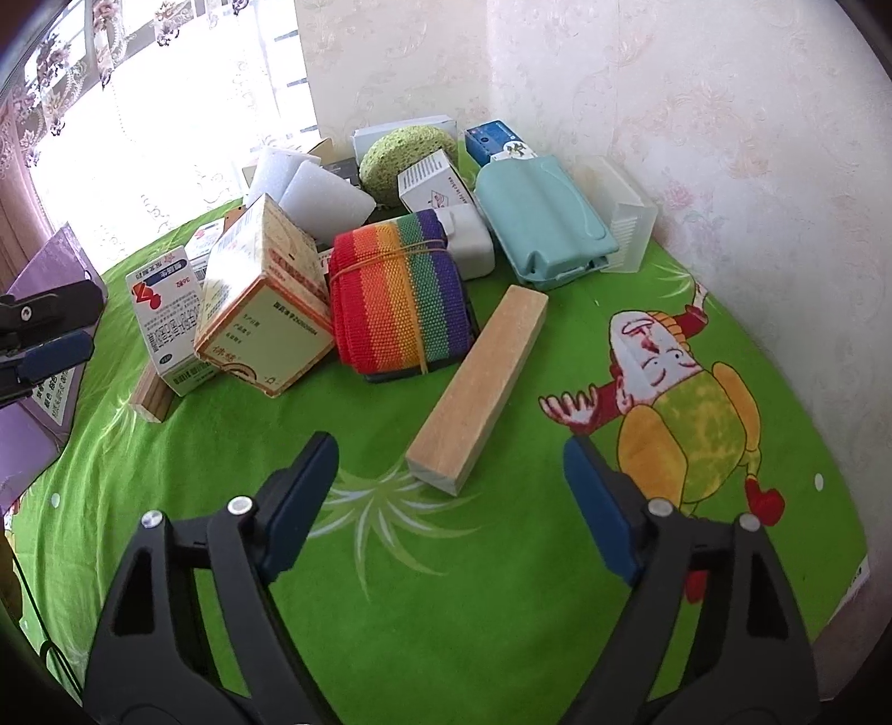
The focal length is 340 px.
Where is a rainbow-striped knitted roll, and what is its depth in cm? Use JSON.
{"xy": [399, 298], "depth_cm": 13.7}
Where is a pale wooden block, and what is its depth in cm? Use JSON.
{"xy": [483, 384], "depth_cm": 12.8}
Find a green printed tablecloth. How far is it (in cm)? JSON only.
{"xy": [502, 586], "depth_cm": 9.5}
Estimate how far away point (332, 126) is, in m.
0.34
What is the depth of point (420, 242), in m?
0.14
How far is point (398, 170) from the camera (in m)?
0.23
